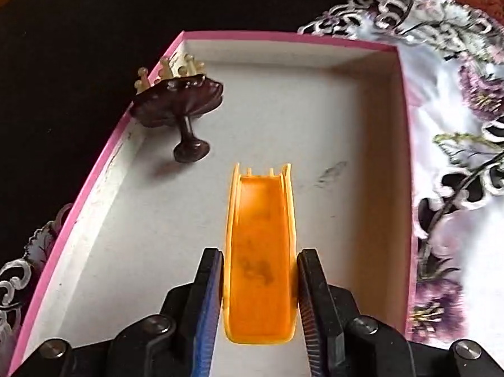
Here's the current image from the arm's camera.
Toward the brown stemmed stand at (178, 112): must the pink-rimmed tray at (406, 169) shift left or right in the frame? left
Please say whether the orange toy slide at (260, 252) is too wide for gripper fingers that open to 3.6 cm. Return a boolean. false
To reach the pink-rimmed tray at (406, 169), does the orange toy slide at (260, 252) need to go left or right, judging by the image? right
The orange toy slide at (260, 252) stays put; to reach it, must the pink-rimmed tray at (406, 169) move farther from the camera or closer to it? closer
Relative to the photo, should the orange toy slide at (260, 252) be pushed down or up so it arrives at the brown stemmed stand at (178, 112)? up
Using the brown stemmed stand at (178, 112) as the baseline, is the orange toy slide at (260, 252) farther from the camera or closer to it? closer
